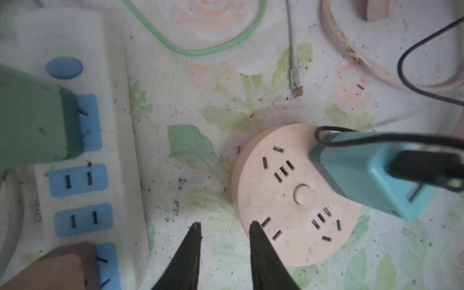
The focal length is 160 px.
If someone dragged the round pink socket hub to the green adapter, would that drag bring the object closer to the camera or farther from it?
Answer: Closer.
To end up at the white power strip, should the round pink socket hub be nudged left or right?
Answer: Left.
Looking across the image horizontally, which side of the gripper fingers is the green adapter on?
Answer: Left.
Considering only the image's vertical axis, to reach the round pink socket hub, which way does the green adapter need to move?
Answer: Down.
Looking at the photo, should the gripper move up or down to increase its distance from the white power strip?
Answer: Down.
